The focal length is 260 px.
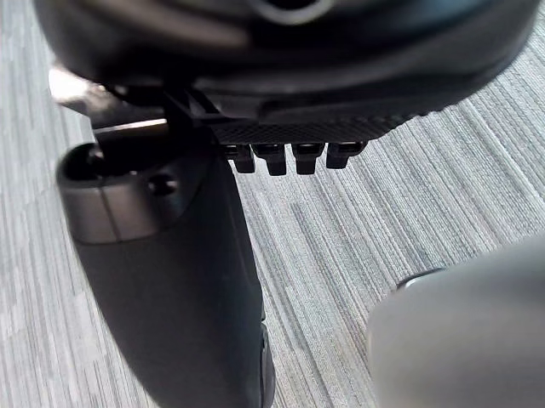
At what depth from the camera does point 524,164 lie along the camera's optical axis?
483mm

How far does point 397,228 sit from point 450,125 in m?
0.238

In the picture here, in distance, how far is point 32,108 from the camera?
108.1 cm

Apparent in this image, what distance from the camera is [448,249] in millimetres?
509

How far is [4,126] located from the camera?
3.769ft

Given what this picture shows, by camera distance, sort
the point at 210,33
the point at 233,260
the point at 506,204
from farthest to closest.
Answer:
the point at 506,204 → the point at 233,260 → the point at 210,33

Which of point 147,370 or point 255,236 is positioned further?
point 255,236

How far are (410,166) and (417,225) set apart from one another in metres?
0.127

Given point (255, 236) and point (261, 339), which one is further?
point (255, 236)

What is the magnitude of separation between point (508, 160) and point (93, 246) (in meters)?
0.661

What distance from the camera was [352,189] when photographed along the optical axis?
0.584 meters

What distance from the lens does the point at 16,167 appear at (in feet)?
3.503

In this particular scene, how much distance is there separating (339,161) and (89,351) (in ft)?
3.367

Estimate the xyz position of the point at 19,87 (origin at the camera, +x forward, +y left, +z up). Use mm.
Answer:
(1154, 1191, 552)

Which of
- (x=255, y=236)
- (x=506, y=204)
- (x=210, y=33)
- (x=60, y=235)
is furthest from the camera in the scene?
(x=60, y=235)

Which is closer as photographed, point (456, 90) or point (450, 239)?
point (456, 90)

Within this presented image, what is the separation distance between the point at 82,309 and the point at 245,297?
3.408ft

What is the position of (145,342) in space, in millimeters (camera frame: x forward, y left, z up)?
(54, 28, -28)

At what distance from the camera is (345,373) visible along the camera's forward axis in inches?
21.40

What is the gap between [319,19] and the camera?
0.038m

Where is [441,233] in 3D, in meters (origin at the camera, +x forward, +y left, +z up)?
(0.516, -0.327, -0.053)

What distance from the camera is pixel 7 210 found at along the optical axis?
105.2 cm
